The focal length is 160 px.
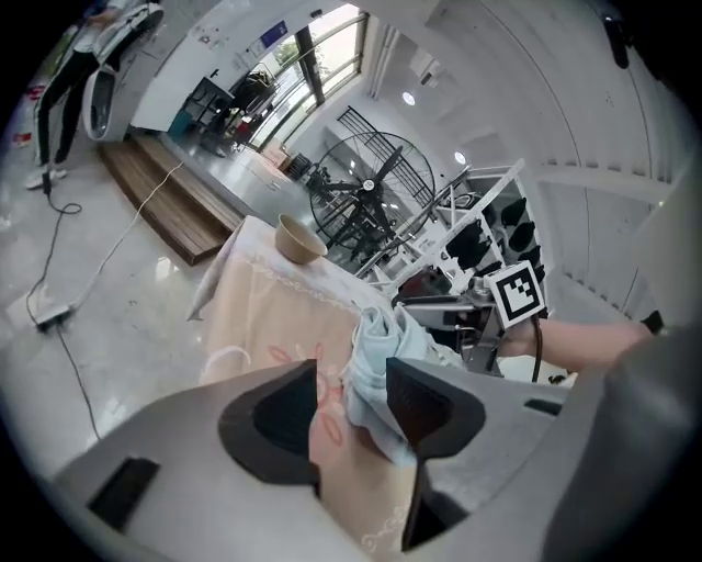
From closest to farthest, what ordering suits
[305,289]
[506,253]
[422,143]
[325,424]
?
[325,424] → [305,289] → [506,253] → [422,143]

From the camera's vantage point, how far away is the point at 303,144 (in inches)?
178.35

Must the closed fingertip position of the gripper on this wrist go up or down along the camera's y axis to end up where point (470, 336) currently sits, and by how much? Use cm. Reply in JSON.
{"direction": "down", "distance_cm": 3.2}

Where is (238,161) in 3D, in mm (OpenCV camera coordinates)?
(-1850, -1895, 2051)

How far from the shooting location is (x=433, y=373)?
0.203ft

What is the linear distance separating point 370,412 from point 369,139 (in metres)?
7.070

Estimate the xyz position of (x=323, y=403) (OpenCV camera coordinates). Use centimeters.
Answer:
(-2.9, 12.6, 14.2)

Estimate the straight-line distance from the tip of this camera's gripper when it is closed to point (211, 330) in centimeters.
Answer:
13.2

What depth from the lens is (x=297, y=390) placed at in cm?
7.2

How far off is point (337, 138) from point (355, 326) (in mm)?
6690

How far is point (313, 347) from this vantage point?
19.3cm

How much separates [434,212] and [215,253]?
1.872m

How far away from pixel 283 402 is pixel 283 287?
0.193 m

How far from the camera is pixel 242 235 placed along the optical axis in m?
0.243

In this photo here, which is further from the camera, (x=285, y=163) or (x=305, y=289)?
(x=285, y=163)

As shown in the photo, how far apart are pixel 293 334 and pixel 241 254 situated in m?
0.137

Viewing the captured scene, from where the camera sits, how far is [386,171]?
906mm

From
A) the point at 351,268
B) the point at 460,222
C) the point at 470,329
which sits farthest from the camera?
the point at 351,268

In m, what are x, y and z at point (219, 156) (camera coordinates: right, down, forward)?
(-1.844, -1.700, 1.621)

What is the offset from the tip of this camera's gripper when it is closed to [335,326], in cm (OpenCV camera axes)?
(-3.6, 2.5, 15.0)

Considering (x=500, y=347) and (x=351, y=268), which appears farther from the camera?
(x=351, y=268)

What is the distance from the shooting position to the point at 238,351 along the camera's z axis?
0.396 ft

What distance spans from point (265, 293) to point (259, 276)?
3.1 cm

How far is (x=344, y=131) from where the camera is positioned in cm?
474.9

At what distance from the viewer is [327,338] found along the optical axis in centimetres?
22.5

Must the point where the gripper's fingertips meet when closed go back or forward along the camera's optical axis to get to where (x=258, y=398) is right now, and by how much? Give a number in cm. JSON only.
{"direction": "back", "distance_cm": 6.1}
